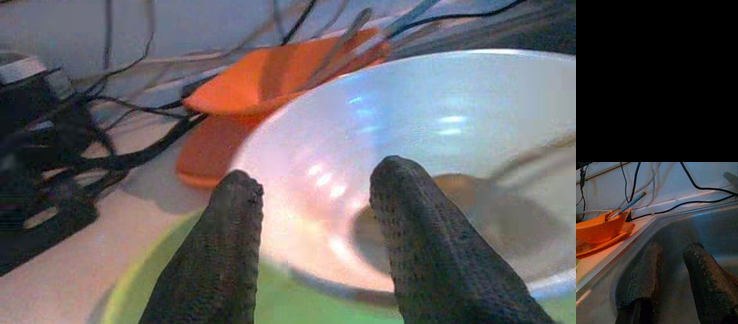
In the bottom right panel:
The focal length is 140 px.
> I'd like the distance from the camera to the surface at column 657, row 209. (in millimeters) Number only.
507
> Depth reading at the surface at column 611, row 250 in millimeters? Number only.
310
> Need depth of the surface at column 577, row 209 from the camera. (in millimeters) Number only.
645
